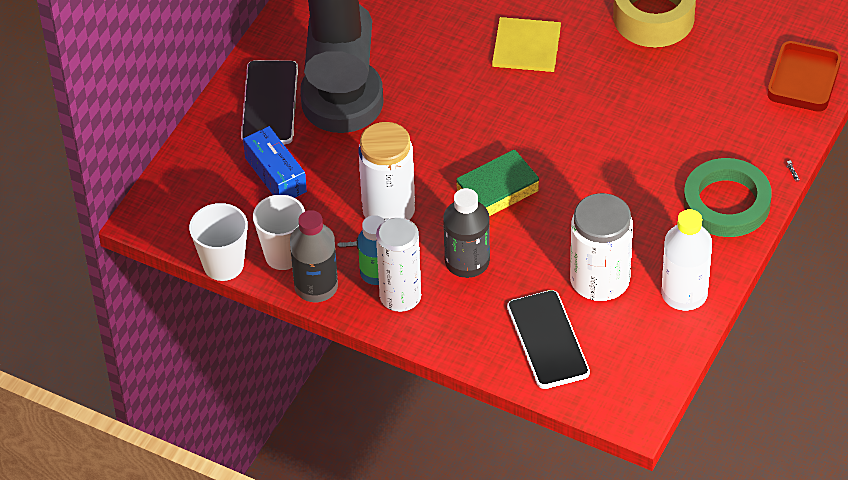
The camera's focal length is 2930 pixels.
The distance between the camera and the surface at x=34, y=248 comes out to 496 cm.
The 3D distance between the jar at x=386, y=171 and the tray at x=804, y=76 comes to 62 cm.
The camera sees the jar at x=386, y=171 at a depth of 371 cm.
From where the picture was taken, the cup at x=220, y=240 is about 378 cm away.
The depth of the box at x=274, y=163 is 383 cm.
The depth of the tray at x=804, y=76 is 395 cm.
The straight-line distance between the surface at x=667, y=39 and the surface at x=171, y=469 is 102 cm.
